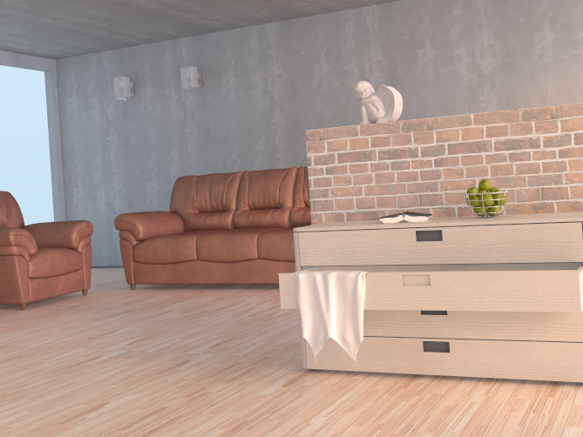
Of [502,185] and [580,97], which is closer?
[502,185]

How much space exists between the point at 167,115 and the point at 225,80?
0.80 m

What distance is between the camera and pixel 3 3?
634 cm

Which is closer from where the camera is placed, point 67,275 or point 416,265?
point 416,265

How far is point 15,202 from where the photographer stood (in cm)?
664

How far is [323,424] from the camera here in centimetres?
257

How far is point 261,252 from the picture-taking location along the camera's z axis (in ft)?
19.7

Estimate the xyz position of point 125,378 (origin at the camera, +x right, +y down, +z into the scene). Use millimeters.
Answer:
(-724, 698, 3393)

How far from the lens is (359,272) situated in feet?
9.60

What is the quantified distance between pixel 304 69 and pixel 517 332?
17.0 ft

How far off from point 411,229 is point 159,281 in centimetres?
378

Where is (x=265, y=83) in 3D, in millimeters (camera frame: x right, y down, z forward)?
(-268, -1386, 7851)

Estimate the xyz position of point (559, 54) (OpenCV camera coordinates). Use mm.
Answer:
(2306, -1412, 6630)

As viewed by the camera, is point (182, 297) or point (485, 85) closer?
point (182, 297)

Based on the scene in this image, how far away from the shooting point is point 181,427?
263 cm

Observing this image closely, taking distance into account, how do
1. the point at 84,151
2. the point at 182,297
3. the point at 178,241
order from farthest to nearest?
the point at 84,151, the point at 178,241, the point at 182,297

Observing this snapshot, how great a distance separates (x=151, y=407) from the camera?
9.50ft

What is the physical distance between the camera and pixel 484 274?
273cm

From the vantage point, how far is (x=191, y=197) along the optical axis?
709 centimetres

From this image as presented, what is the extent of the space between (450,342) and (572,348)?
0.45 m

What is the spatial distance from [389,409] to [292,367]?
0.78 metres

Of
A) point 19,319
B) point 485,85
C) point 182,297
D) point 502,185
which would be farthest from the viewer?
point 485,85

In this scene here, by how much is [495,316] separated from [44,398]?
1.81 meters
